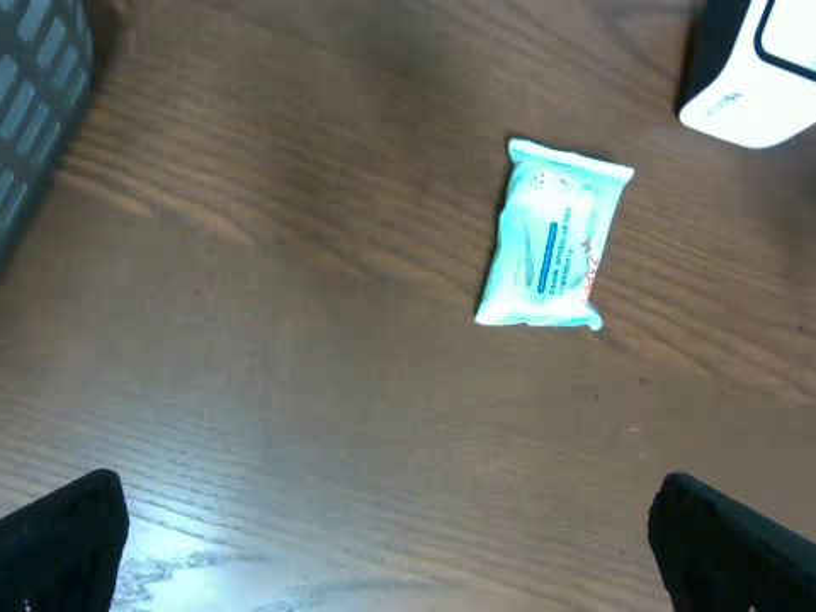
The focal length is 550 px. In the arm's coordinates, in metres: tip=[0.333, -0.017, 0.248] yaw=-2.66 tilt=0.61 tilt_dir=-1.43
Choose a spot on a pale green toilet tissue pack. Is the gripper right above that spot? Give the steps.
Pale green toilet tissue pack: pixel (568, 186)
Where the gripper would land: (286, 407)
Gap right in the picture ≈ 0.178 m
Gap up in the picture ≈ 0.148 m
Picture right, in the arm's axes = (cos(yaw), sin(yaw)) = (cos(-2.66), sin(-2.66)) = (-0.886, -0.463)
Picture up, in the arm's axes = (-sin(yaw), cos(yaw)) = (0.463, -0.886)
Move = gap right × picture right + gap up × picture up = 0.178 × (-0.886, -0.463) + 0.148 × (0.463, -0.886) = (-0.089, -0.214) m
New position = tip + move = (0.333, -0.017) + (-0.089, -0.214) = (0.244, -0.231) m
Distance to move = √((-0.089)² + (-0.214)²) = 0.232 m
Lined up (within 0.02 m)? 0.232 ≥ 0.02, so no
